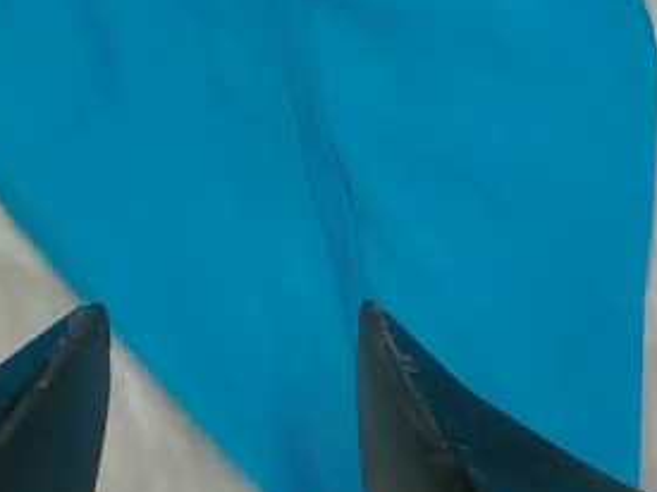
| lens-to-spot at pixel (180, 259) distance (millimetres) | 261 |
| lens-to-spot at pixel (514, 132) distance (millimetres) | 266 |
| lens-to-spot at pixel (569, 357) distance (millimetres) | 277 |
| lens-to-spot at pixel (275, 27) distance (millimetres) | 256 |
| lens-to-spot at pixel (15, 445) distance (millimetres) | 94 |
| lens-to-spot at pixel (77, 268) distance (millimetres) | 260 |
